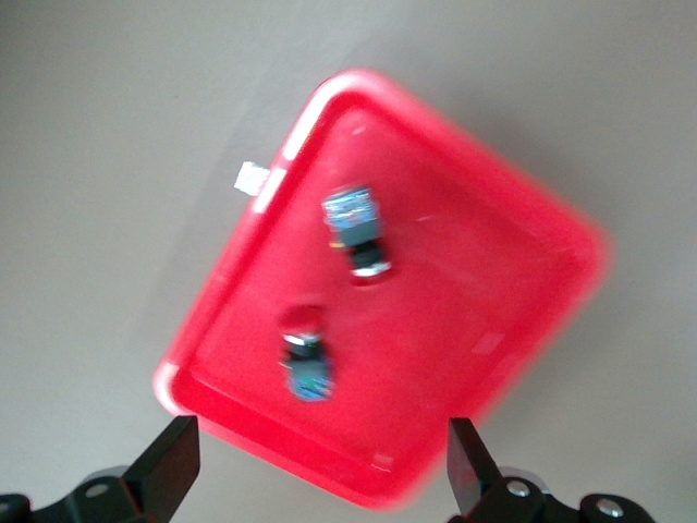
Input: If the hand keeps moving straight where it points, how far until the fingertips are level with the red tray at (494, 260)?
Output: around 7.9 in
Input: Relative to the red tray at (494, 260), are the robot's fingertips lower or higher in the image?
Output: lower
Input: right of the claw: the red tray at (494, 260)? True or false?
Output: true
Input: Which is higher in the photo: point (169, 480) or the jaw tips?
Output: the jaw tips
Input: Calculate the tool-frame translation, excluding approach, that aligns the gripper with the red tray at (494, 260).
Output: right by 5.2 in / up by 1.9 in
